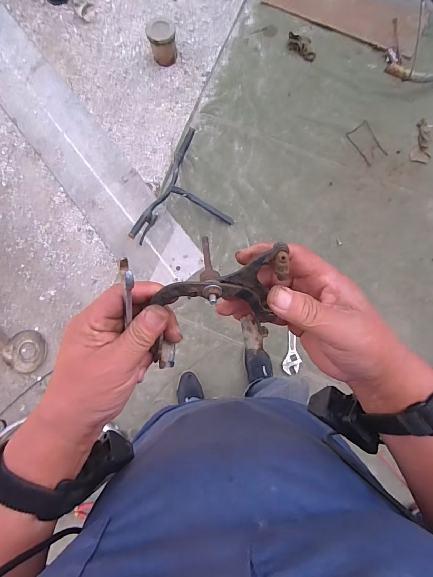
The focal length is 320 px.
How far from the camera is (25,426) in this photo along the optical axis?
9.89 inches

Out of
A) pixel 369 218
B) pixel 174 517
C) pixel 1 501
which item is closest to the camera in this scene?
pixel 174 517

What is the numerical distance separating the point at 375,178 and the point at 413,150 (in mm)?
192

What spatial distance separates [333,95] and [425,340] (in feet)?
3.548

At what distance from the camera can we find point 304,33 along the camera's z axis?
1400mm

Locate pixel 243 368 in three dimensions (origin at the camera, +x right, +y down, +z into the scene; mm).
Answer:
(107, 316, 1275)

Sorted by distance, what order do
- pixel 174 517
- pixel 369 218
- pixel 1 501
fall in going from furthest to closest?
pixel 369 218 → pixel 1 501 → pixel 174 517

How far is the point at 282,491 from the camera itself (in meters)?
0.229

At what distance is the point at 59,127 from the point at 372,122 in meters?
1.318

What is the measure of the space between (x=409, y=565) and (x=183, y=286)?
201 millimetres

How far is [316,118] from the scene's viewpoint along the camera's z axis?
1388mm

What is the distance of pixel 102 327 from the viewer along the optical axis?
0.257 meters

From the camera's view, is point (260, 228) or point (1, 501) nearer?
point (1, 501)

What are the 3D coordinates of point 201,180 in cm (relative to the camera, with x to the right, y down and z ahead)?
(-6.3, -45.3, 136.7)

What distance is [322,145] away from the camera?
4.533 feet

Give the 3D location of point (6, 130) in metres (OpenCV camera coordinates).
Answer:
(-0.871, -0.655, 1.344)

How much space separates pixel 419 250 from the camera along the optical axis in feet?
4.332

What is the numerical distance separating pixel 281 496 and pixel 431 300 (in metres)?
1.294

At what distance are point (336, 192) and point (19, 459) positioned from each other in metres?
1.410

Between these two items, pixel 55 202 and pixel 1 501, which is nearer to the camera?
pixel 1 501

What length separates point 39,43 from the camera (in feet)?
4.513

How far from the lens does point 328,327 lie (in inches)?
8.72
